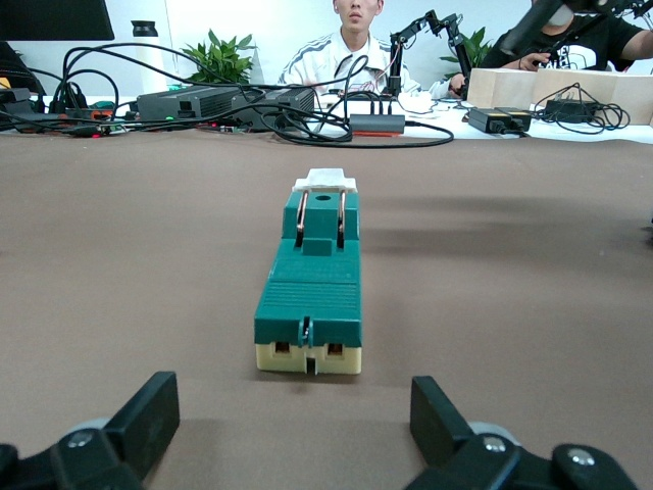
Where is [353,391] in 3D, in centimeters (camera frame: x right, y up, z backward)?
(1.0, -5.7, -15.8)

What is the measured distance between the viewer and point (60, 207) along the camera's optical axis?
34.7cm

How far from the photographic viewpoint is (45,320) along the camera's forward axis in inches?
7.92

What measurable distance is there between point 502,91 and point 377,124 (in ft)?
1.800

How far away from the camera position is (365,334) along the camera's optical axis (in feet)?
0.626

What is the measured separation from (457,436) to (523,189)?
34.5 cm

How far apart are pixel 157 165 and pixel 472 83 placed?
0.964 meters

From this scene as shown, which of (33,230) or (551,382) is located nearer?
(551,382)

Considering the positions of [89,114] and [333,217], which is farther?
[89,114]

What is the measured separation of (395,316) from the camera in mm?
204

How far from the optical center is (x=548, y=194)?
0.378 m

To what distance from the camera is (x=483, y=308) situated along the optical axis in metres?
0.210

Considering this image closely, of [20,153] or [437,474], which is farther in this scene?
[20,153]

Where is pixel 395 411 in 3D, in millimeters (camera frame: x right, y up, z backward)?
(25, -61, -149)

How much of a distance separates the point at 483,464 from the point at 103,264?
0.246 metres

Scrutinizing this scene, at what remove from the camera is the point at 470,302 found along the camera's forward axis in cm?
21.5

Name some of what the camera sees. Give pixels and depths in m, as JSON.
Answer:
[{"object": "load switch", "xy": [308, 296], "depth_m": 0.168}]

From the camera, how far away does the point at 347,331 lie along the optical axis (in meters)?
0.155
